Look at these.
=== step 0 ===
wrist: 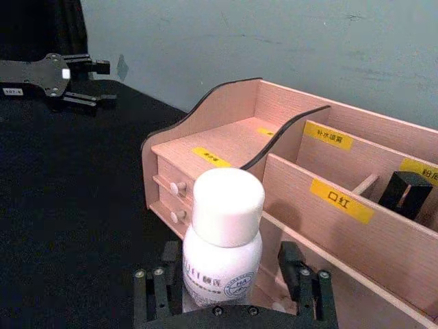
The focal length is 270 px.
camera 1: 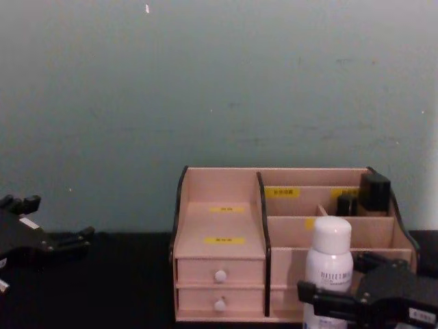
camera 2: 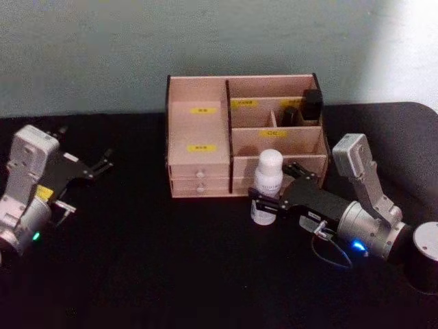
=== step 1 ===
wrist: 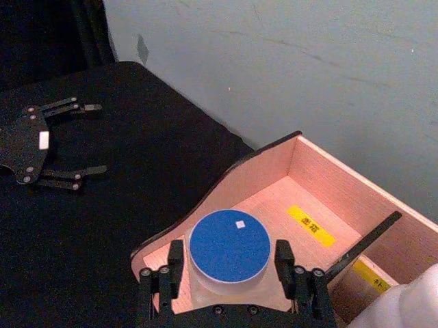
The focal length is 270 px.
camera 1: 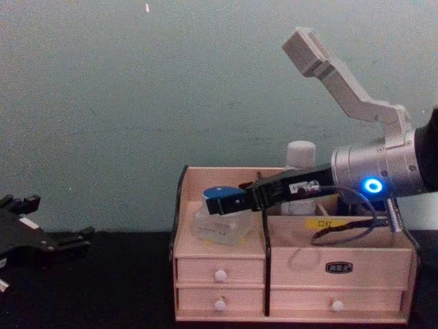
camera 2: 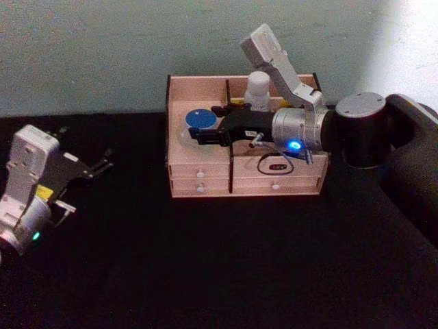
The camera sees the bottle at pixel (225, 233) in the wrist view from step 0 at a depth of 12.4 cm.
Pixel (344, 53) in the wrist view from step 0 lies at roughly 36.0 cm from the camera.
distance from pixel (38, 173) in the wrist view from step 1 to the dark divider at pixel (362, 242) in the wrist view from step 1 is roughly 27.6 cm
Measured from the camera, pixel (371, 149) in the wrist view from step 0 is 23.8 cm away.
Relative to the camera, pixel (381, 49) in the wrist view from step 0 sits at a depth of 32.9 cm.
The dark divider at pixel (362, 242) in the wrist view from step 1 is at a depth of 18.3 cm.
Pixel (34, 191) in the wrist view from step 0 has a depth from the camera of 34.2 cm.
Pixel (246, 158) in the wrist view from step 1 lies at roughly 23.7 cm from the camera.
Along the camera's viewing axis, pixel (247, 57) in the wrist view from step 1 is 38.8 cm out.
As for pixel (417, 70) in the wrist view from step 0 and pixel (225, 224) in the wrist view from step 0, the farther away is pixel (417, 70) in the wrist view from step 0.
